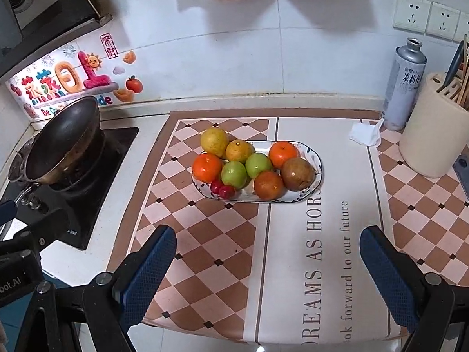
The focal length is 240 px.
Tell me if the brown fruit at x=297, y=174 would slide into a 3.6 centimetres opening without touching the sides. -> No
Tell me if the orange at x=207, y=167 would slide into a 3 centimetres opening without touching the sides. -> No
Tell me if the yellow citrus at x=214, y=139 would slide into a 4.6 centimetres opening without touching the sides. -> No
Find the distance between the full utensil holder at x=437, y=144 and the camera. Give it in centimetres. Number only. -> 40.3
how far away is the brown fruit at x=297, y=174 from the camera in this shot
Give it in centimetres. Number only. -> 43.7
